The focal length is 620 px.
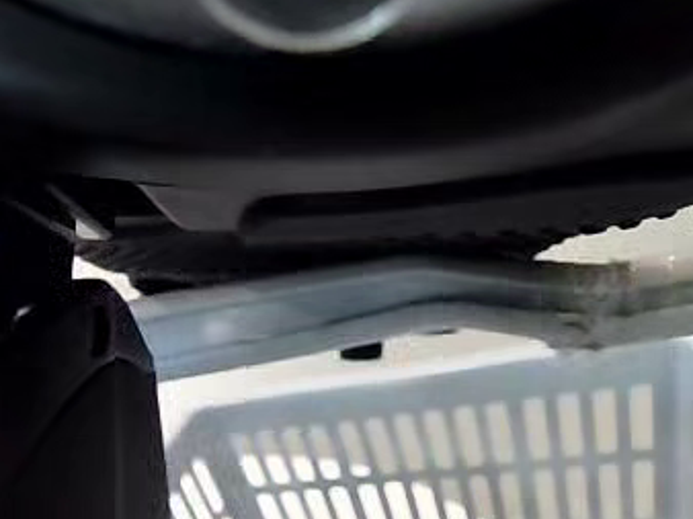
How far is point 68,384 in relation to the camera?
2.36 inches

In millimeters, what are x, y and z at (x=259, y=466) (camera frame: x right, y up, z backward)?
(-47, -115, -328)

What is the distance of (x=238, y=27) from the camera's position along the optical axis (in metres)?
0.05

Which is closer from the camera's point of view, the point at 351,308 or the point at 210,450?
the point at 351,308

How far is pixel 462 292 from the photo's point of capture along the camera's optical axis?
102 millimetres

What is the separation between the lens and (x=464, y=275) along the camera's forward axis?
0.10 metres

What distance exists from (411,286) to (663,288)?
0.05 metres

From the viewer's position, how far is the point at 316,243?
0.08m

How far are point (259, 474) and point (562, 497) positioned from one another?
0.16 metres

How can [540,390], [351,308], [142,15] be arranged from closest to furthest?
[142,15]
[351,308]
[540,390]

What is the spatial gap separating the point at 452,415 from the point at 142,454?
272 mm

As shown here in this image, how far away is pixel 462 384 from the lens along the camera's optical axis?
0.32m

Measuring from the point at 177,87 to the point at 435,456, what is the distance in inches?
12.06

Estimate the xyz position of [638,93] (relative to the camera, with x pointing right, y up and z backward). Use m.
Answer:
(0.024, 0.013, -0.057)

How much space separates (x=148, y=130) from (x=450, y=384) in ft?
0.94

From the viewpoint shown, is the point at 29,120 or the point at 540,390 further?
the point at 540,390

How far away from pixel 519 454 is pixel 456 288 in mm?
255

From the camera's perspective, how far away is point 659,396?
30.7 cm

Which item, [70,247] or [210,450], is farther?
[210,450]

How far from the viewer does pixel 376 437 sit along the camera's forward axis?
32.7cm

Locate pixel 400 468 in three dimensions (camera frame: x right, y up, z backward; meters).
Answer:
(0.030, -0.113, -0.329)

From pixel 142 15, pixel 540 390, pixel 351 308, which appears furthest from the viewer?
pixel 540 390

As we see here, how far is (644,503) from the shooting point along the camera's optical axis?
0.32 metres
